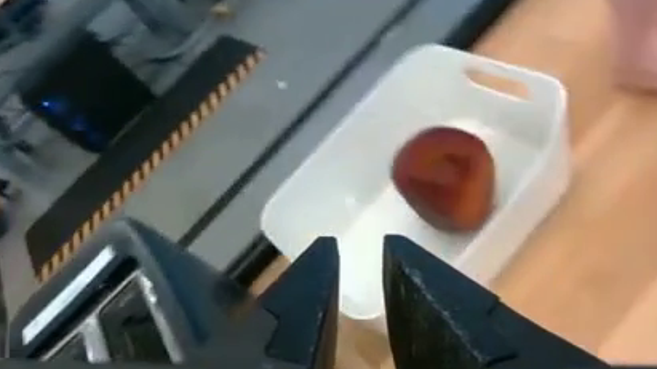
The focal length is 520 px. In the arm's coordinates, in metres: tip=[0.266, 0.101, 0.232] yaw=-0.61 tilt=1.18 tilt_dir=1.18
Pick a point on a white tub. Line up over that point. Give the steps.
White tub: pixel (520, 136)
Where the gripper would land: below the picture
Gap right in the picture ~ 0.050 m
Gap up in the picture ~ 0.227 m
Picture right, in the arm's axes = (cos(yaw), sin(yaw)) = (cos(-0.61), sin(-0.61)) = (0.820, -0.573)
Picture up, in the arm's axes = (-sin(yaw), cos(yaw)) = (0.573, 0.820)
Move = gap right * picture right + gap up * picture up = 0.050 * (0.820, -0.573) + 0.227 * (0.573, 0.820) = (0.171, 0.157) m
New position = tip + move = (0.266, 0.101) + (0.171, 0.157) = (0.437, 0.258) m
Length of the move = sqrt(0.171**2 + 0.157**2) = 0.232 m
Lined up before the move (within 0.02 m)? 0.232 >= 0.02, so no
